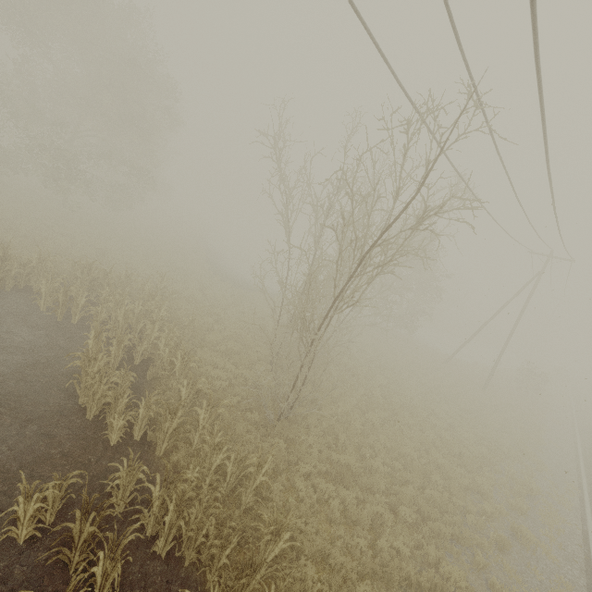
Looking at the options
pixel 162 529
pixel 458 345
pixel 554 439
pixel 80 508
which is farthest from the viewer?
pixel 458 345

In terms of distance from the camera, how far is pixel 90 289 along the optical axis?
14297mm

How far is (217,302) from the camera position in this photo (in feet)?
65.4

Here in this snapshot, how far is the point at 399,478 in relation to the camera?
34.3 ft

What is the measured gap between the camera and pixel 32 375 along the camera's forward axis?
9078mm

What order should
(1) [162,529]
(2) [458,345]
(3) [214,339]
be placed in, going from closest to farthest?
1. (1) [162,529]
2. (3) [214,339]
3. (2) [458,345]

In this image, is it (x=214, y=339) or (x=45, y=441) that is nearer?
(x=45, y=441)

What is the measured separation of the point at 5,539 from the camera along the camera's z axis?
5.41 meters

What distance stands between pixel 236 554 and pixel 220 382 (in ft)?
18.3

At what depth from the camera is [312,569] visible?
21.1 feet

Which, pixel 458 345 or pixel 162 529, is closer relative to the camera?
pixel 162 529

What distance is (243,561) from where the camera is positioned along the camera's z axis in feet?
20.5

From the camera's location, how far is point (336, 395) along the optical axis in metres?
14.1

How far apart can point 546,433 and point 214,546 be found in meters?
24.9

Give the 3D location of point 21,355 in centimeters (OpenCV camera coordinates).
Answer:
(-893, 194, 964)

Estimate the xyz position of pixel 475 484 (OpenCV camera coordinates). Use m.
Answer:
(7.13, 7.46, 11.73)

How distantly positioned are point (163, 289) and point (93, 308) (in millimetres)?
6199

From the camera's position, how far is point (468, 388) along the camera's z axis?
2292 cm

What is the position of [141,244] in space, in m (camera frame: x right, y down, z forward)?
(-13.63, -4.52, 26.05)

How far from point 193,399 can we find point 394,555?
7.02 meters

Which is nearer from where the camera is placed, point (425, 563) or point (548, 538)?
point (425, 563)

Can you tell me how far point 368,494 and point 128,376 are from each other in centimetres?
833
